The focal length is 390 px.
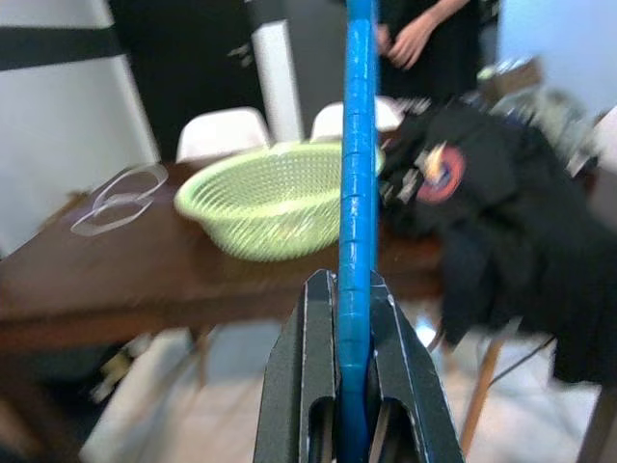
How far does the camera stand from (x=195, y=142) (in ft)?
4.170

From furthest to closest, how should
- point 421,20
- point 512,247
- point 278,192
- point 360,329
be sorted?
point 421,20
point 278,192
point 512,247
point 360,329

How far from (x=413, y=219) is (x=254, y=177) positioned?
30.8cm

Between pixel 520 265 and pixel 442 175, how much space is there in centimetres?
16.4

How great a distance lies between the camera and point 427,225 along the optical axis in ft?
1.796

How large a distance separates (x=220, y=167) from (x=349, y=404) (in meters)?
0.670

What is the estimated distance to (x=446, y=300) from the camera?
511 mm

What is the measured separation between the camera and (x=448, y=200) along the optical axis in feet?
1.798

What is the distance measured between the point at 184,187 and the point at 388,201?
0.321 meters

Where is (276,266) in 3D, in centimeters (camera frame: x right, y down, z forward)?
(-4.6, 4.8, 54.1)

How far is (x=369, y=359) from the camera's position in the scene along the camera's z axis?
7.5 centimetres

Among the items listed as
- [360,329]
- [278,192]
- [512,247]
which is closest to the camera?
[360,329]

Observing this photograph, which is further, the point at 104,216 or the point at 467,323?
the point at 104,216

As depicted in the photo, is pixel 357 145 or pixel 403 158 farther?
pixel 403 158

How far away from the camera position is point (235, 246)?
56.1 cm

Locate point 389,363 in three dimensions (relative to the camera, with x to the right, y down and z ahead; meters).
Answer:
(0.015, 0.024, 0.072)

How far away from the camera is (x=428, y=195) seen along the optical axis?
56.9 centimetres

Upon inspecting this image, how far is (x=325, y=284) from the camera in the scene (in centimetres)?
9.3

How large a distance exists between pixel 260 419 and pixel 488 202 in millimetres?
516

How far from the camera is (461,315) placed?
51.2 cm

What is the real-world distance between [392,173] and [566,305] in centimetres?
30.3

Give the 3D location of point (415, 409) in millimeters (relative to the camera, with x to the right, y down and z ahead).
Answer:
(17, 29, 64)

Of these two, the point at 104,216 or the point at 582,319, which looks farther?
the point at 104,216
